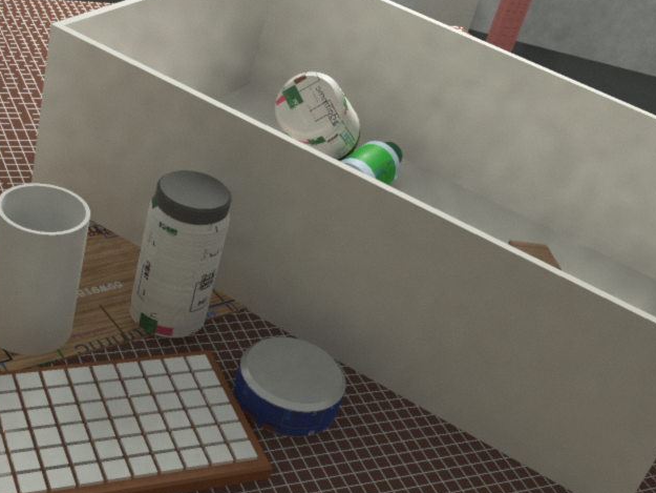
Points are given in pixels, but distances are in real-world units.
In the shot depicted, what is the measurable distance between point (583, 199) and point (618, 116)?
0.339 feet

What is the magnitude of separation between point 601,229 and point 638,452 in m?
0.411

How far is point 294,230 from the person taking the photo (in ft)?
2.787

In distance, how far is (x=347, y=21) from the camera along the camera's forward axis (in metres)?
1.191

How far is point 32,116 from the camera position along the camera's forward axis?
108.7 cm

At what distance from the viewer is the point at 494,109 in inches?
45.30

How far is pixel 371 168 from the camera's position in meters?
1.075

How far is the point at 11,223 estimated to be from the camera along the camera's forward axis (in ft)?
2.373

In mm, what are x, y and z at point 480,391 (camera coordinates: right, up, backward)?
(122, -116, -826)

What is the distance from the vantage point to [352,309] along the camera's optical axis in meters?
0.853

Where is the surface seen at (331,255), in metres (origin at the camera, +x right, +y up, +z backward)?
(0.003, -0.008, -0.842)

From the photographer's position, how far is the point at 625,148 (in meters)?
1.100

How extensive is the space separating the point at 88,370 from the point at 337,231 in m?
0.224

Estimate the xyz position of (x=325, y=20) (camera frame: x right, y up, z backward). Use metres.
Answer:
(-0.003, 0.264, -1.204)

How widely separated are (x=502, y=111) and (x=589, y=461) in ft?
1.531

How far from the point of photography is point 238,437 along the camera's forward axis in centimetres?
74.9
